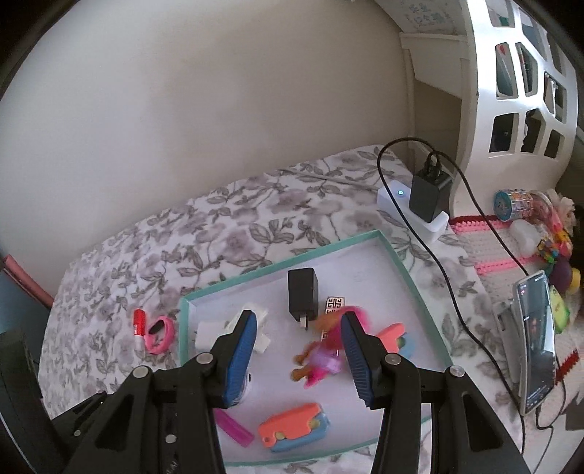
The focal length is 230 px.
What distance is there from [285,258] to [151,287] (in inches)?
10.57

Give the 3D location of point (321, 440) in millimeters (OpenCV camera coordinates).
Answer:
(25, 187, 171)

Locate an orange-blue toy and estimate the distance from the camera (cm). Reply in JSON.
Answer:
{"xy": [292, 426], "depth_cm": 17.0}

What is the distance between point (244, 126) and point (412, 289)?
0.458m

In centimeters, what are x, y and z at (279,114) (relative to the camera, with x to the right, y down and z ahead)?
(-3.6, -31.1, 41.8)

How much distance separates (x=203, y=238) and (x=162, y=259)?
4.02 inches

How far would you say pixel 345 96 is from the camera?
39.1cm

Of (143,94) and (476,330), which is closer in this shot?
(476,330)

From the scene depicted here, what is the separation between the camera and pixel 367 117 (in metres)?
0.431

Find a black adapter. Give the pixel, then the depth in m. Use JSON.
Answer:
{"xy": [427, 197], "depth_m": 0.236}

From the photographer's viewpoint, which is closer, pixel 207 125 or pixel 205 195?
pixel 207 125

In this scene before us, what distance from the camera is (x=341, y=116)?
0.429 metres

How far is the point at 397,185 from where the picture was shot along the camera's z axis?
0.316 m

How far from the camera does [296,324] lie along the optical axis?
257 millimetres

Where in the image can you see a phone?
(536, 335)

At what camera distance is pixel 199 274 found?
0.344 m

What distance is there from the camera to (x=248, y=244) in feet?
1.169

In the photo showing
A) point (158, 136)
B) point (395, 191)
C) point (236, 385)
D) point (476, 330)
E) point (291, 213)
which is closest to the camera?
point (236, 385)

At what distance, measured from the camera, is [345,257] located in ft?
0.964

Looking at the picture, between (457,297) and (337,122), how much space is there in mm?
431

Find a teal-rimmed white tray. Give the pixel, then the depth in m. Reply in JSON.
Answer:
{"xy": [389, 279], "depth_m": 0.260}
